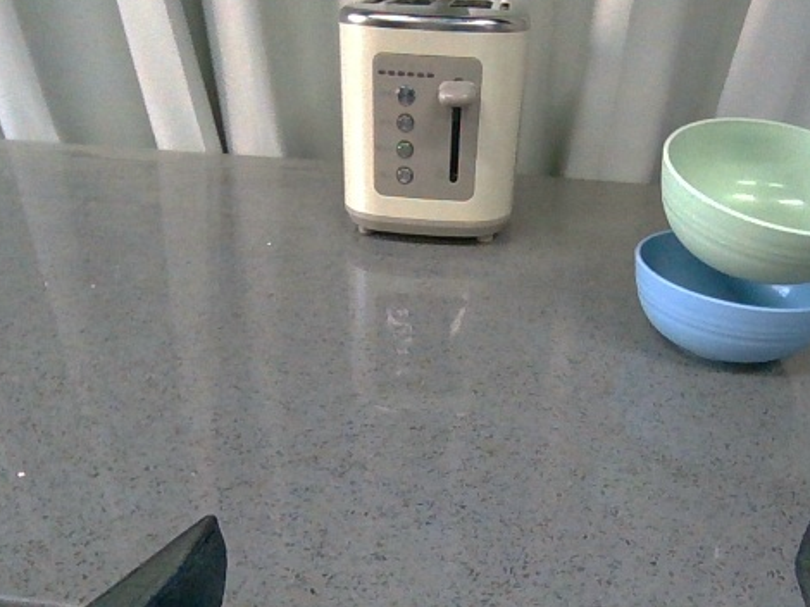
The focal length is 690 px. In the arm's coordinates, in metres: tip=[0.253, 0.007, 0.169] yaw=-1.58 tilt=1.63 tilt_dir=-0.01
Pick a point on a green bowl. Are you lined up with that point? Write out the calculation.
Green bowl: pixel (741, 180)
Going straight down, the gripper lands: below the picture
Gap right in the picture ~ 0.196 m
Gap up in the picture ~ 0.401 m
Picture right, in the arm's axes = (cos(yaw), sin(yaw)) = (cos(-1.58), sin(-1.58)) = (-0.009, -1.000)
Picture up, in the arm's axes = (-sin(yaw), cos(yaw)) = (1.000, -0.009)
Move = gap right * picture right + gap up * picture up = 0.196 * (-0.009, -1.000) + 0.401 * (1.000, -0.009) = (0.399, -0.200) m
Target = tip + move = (0.253, 0.007) + (0.399, -0.200) = (0.652, -0.193) m
Length of the move = sqrt(0.399**2 + (-0.200)**2) = 0.446 m
Lined up (within 0.02 m)? 0.446 >= 0.02, so no
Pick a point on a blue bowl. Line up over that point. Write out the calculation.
Blue bowl: pixel (714, 314)
Going straight down, the gripper lands: below the picture
Gap right in the picture ~ 0.153 m
Gap up in the picture ~ 0.298 m
Picture right, in the arm's axes = (cos(yaw), sin(yaw)) = (cos(-1.58), sin(-1.58)) = (-0.009, -1.000)
Picture up, in the arm's axes = (-sin(yaw), cos(yaw)) = (1.000, -0.009)
Move = gap right * picture right + gap up * picture up = 0.153 * (-0.009, -1.000) + 0.298 * (1.000, -0.009) = (0.297, -0.156) m
Target = tip + move = (0.253, 0.007) + (0.297, -0.156) = (0.550, -0.149) m
Length of the move = sqrt(0.297**2 + (-0.156)**2) = 0.335 m
Lined up already (within 0.02 m)? 0.335 >= 0.02, so no
